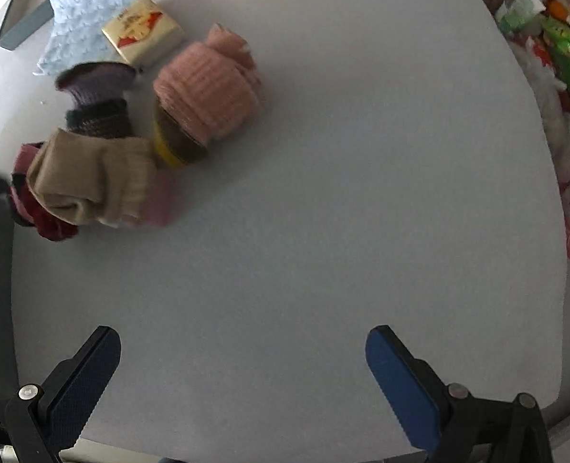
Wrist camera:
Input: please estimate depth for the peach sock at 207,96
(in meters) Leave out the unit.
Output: 0.147
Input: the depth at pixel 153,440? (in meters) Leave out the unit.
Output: 0.202
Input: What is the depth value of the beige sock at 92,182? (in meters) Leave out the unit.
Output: 0.132
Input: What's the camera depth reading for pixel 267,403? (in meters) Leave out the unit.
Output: 0.192
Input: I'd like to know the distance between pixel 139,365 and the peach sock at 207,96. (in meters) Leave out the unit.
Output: 0.208
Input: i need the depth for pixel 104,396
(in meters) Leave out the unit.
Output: 0.206
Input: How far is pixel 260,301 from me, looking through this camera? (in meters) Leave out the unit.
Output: 0.192
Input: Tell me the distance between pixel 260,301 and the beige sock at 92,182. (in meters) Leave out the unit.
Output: 0.129
